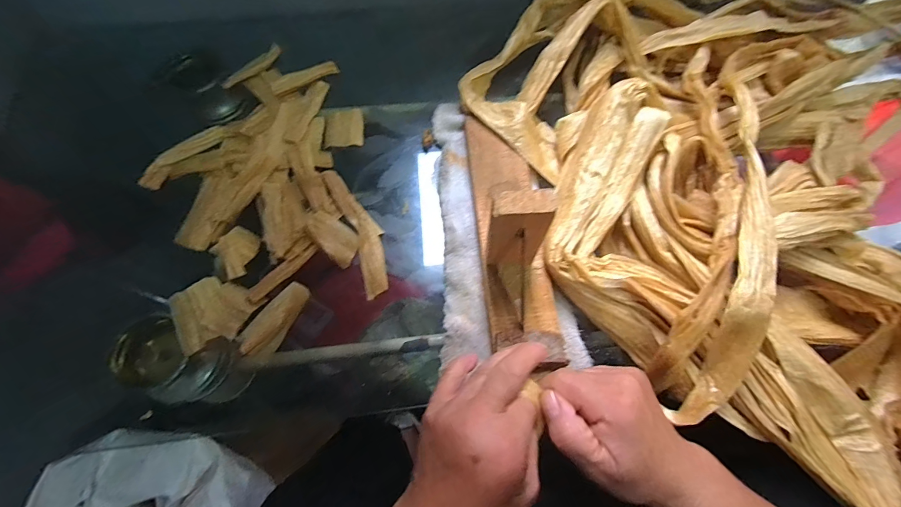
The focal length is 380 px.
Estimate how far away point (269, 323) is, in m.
0.341
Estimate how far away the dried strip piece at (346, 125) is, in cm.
42.2
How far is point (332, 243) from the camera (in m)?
0.363
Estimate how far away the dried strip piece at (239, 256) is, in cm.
36.4
